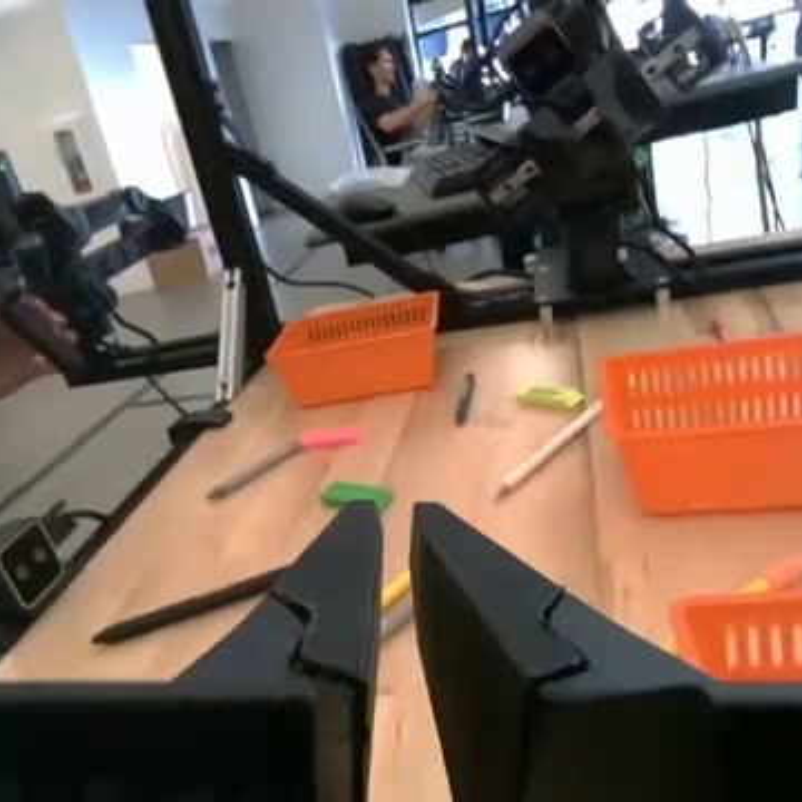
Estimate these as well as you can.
If you stood in front of the camera looking at it, would the orange bin at pixel (x=787, y=448) be on your right? No.
Would the orange bin at pixel (x=787, y=448) get closer to the centre if the camera's view shifted right? Yes.
